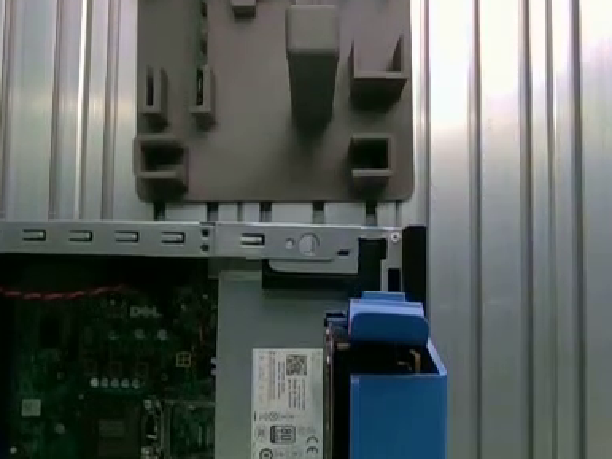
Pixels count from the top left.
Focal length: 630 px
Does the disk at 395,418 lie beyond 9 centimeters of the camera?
yes

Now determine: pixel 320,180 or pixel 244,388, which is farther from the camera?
pixel 320,180

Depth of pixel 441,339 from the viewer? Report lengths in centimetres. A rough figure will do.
46 centimeters

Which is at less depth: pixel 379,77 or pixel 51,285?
pixel 51,285

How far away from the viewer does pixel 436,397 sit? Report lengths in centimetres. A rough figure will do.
12 centimeters

